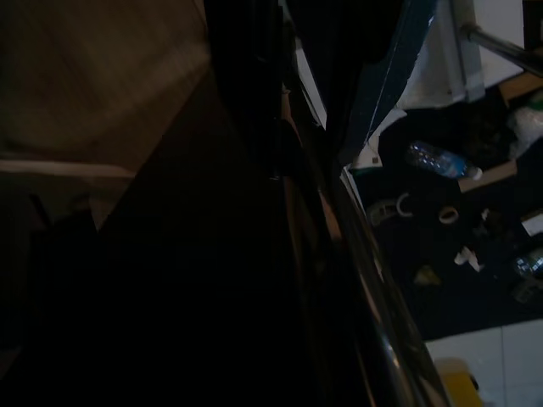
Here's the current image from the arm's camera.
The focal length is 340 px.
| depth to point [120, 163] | 84.0 cm |
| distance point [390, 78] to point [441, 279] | 105.8 cm |
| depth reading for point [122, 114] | 78.8 cm |
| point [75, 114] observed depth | 79.8 cm |
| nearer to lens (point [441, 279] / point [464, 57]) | point [464, 57] |
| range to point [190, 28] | 65.8 cm |
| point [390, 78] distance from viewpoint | 7.2 cm |
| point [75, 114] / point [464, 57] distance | 83.0 cm |
